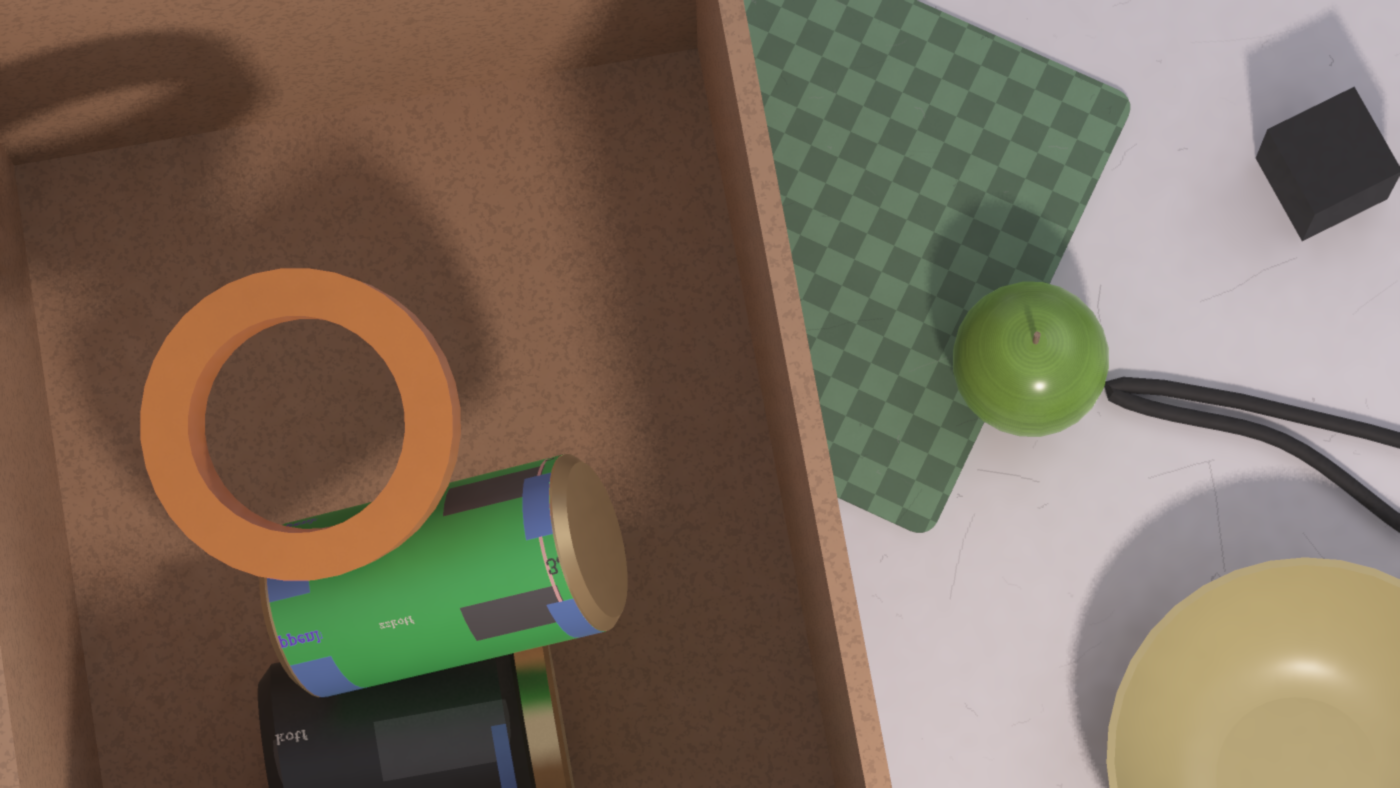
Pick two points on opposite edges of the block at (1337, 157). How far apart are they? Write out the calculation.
Actual size ≈ 5.0 cm
Opposite edges: (1273, 190), (1382, 136)
Apparent size = √((1382 - 1273)² + (190 - 136)²) = 122 px
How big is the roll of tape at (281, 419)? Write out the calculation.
Actual size ≈ 11.1 cm
Opposite edges: (148, 375), (450, 475)
Apparent size = √((450 - 148)² + (475 - 375)²) = 318 px
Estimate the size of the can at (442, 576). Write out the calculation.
Actual size ≈ 13.4 cm
Opposite edges: (265, 621), (620, 533)
Apparent size = √((620 - 265)² + (621 - 533)²) = 366 px
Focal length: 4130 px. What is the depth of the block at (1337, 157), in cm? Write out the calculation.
Depth = focal length × actual size / apparent size = 4130 × 5.0 / 122 = 169.3 cm
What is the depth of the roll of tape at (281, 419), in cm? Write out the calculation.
Depth = focal length × actual size / apparent size = 4130 × 11.1 / 318 = 144.2 cm
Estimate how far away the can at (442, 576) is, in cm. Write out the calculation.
Depth = focal length × actual size / apparent size = 4130 × 13.4 / 366 = 151.2 cm
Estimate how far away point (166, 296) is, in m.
1.668
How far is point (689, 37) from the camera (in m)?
1.676
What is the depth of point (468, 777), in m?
1.535
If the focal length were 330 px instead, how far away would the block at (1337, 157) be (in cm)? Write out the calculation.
Depth = focal length × actual size / apparent size = 330 × 5.0 / 122 = 13.5 cm
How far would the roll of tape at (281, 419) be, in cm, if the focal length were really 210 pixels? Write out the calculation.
Depth = focal length × actual size / apparent size = 210 × 11.1 / 318 = 7.3 cm
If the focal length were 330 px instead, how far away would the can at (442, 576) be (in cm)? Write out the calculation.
Depth = focal length × actual size / apparent size = 330 × 13.4 / 366 = 12.1 cm
